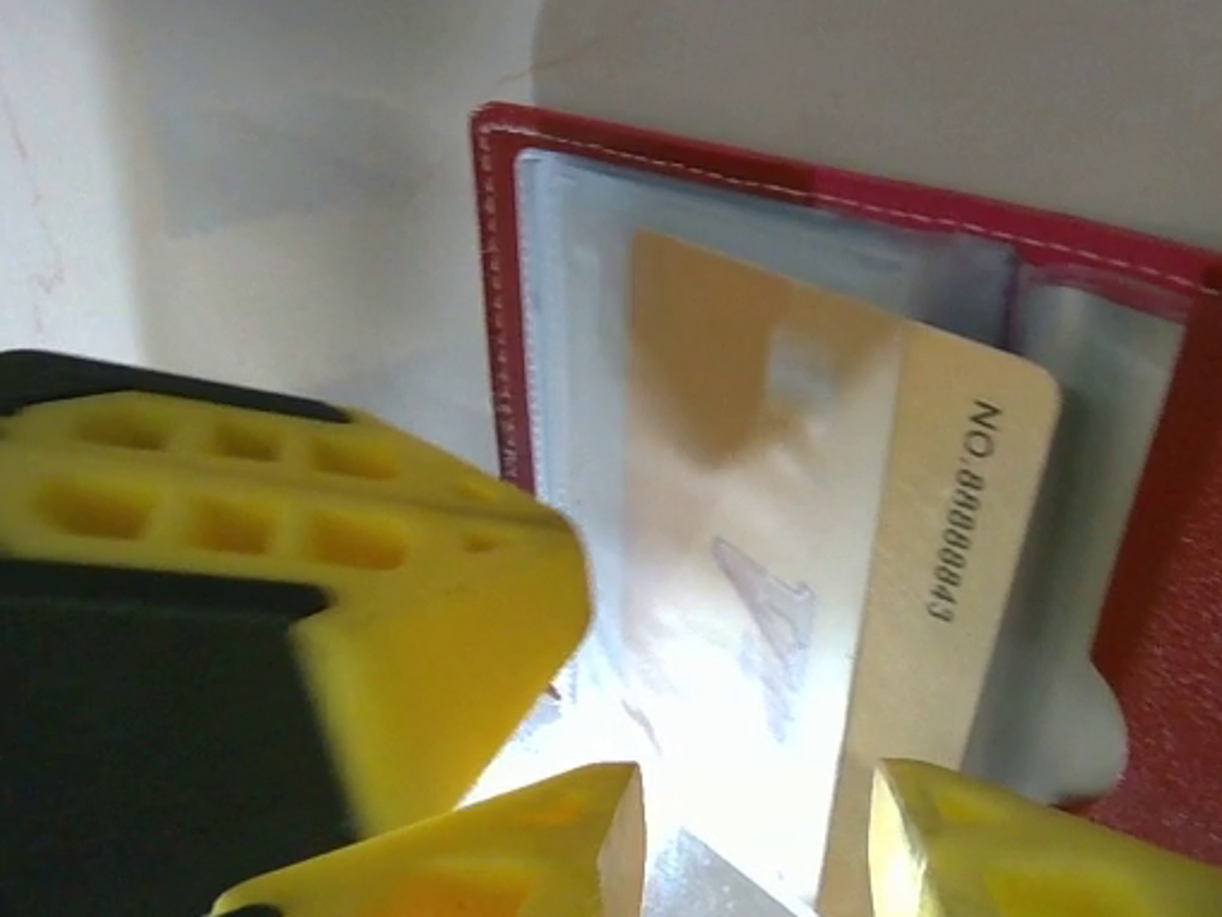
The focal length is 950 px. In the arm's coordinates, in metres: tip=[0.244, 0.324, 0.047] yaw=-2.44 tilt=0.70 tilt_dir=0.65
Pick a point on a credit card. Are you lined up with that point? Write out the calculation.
Credit card: pixel (775, 542)
Spot straight below the gripper: (901, 683)
Error right in the image ≈ -0.019 m
Error up in the image ≈ 0.012 m
Image right, in the arm's axes = (cos(yaw), sin(yaw)) = (cos(-2.44), sin(-2.44)) = (-0.764, -0.645)
Image up, in the arm's axes = (-sin(yaw), cos(yaw)) = (0.645, -0.764)
Move = error right × image right + error up × image up = -0.019 × (-0.764, -0.645) + 0.012 × (0.645, -0.764) = (0.022, 0.003) m
New position = tip + move = (0.244, 0.324) + (0.022, 0.003) = (0.266, 0.327) m
Length of the move = √(0.022² + 0.003²) = 0.022 m
Lined up (within 0.02 m)? 0.022 ≥ 0.02, so no
